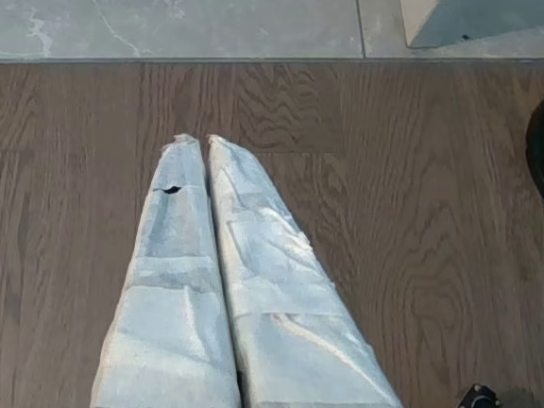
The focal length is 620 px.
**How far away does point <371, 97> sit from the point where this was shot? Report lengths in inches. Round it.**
32

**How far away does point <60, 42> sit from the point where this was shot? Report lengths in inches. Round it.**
31

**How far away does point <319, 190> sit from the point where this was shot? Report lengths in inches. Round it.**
30

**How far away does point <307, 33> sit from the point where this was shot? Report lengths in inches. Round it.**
33

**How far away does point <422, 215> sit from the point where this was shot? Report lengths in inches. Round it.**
31

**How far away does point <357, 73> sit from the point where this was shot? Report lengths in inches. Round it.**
33

